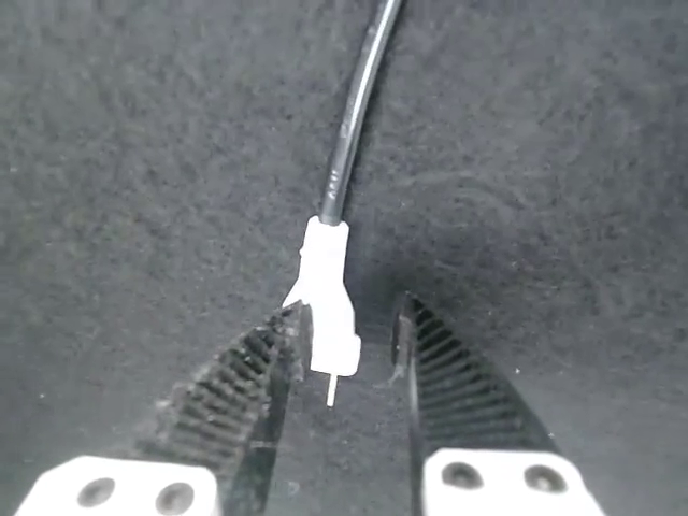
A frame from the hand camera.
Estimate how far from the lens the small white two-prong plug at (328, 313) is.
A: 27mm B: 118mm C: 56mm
B: 118mm
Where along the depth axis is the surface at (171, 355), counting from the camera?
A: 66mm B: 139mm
B: 139mm
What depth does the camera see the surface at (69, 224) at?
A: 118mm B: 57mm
A: 118mm
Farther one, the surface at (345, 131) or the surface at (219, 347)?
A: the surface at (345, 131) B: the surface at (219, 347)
B: the surface at (219, 347)
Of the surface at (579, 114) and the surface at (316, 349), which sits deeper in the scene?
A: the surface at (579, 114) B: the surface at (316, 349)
B: the surface at (316, 349)
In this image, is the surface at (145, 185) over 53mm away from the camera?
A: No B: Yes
B: Yes
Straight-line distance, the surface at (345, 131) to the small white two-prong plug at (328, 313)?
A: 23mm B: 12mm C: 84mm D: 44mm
D: 44mm
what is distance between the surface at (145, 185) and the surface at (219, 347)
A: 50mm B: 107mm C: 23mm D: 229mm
A: 50mm
